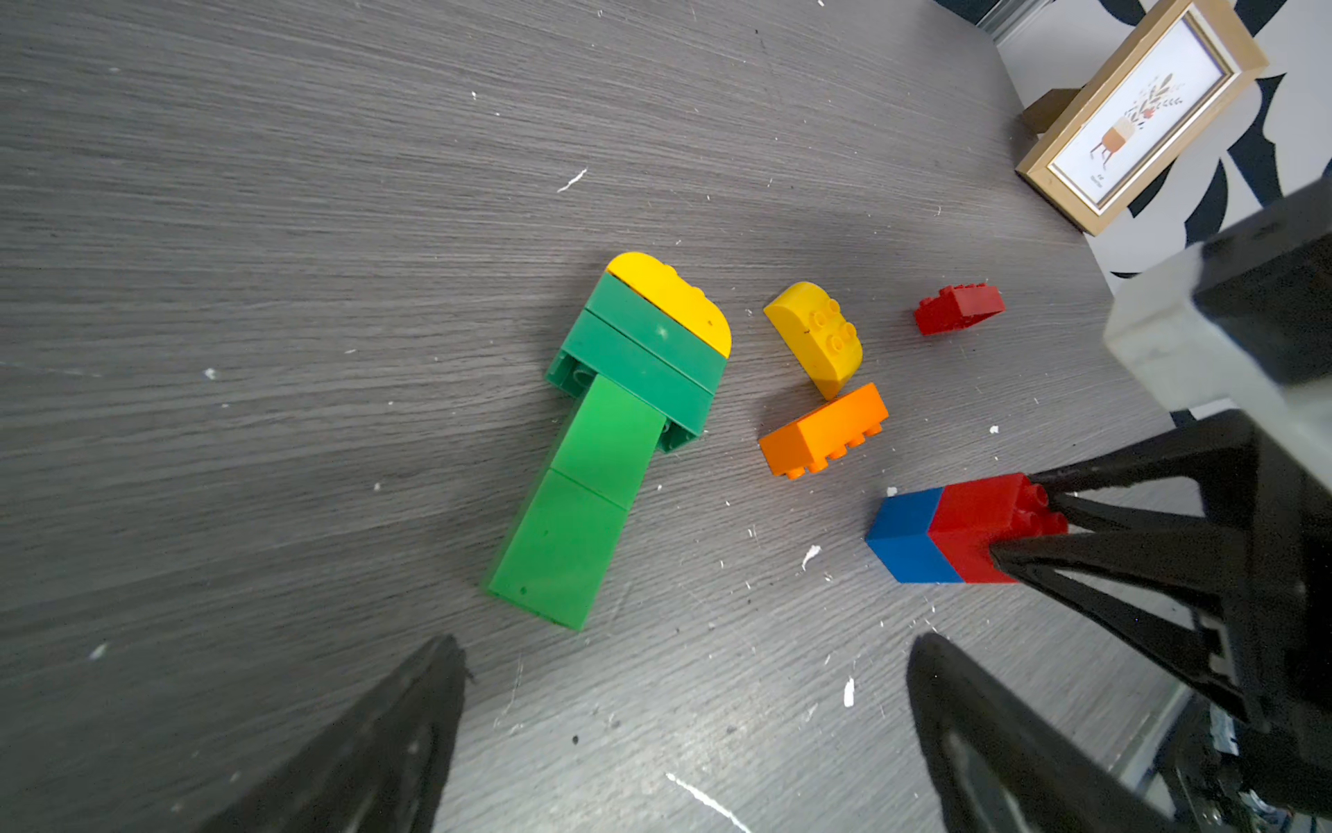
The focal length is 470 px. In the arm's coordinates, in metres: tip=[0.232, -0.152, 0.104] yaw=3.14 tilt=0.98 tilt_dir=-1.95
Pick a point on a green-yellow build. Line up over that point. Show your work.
Green-yellow build: at (612, 431)
Where the gripper would land: (561, 645)
Offset right in the picture ≈ 0.003 m
Offset up in the picture ≈ 0.065 m
Picture right, in the arm's axes = (cos(yaw), sin(yaw)) = (cos(3.14), sin(3.14)) = (-1.000, 0.002)
Picture up, in the arm's axes = (-sin(yaw), cos(yaw)) = (-0.002, -1.000)
Move = offset right × picture right + offset up × picture up = 0.003 × (-1.000, 0.002) + 0.065 × (-0.002, -1.000) = (-0.003, -0.065) m
Goal = tip + move = (0.232, -0.152) + (-0.003, -0.065) = (0.229, -0.217) m
Distance to move = √((-0.003)² + (-0.065)²) = 0.065 m
Lined up before the move (within 0.02 m)? 0.065 ≥ 0.02, so no
